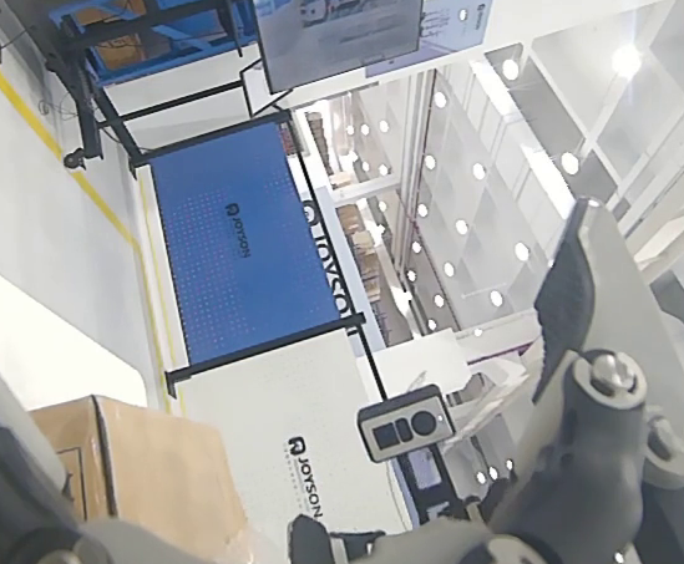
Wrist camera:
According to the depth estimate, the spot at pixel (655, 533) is 0.08 meters from the camera.
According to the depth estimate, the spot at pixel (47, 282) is 2.14 meters from the camera.
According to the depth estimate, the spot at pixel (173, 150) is 3.99 meters from the camera.
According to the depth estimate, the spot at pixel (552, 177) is 5.87 meters from the camera.
